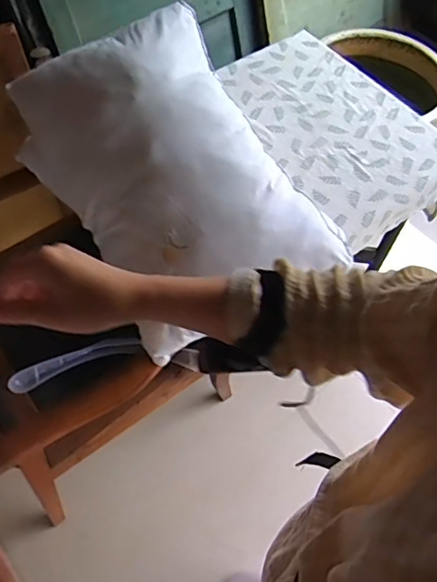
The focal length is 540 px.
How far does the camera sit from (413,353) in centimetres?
37.4

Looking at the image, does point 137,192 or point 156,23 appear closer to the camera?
point 137,192

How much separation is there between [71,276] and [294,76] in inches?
47.90

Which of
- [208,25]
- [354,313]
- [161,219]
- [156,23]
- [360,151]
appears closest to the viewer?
[354,313]

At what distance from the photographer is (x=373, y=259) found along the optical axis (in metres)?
1.696

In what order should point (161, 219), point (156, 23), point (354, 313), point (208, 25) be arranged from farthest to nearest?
point (208, 25) → point (156, 23) → point (161, 219) → point (354, 313)

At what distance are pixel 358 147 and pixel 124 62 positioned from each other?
0.599 meters

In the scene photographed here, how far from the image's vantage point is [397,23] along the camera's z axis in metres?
2.521

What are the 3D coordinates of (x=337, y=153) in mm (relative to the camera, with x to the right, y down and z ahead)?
(289, -335, 1286)

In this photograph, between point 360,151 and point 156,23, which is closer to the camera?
point 156,23

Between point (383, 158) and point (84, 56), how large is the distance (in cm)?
71.4

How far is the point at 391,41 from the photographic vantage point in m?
1.877

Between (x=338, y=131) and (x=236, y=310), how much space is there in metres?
1.041

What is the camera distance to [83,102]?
1009 millimetres

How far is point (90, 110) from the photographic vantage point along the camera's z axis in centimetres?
101.1

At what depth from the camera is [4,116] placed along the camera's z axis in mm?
1357

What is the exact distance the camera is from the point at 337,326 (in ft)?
1.380

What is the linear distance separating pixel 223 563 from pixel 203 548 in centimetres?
6.3

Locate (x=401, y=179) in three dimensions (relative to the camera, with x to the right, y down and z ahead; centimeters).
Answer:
(43.0, -26.3, 125.0)

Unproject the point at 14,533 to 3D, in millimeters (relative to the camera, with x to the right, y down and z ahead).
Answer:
(-502, 596, 1345)

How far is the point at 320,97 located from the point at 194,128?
21.66 inches

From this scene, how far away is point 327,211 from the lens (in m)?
1.158

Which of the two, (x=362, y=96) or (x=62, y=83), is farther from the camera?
(x=362, y=96)
